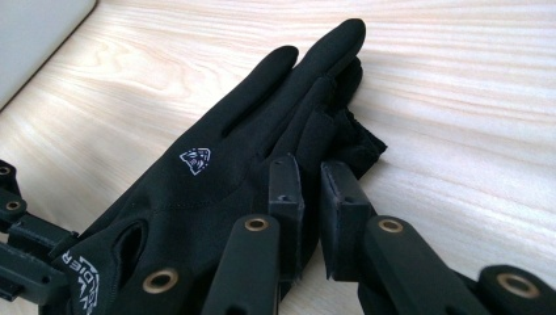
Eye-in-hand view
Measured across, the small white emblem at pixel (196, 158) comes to 1.1 centimetres.
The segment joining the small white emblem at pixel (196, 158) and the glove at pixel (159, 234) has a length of 3.9 centimetres.
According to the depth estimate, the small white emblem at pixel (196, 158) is 13.9 centimetres from the camera.
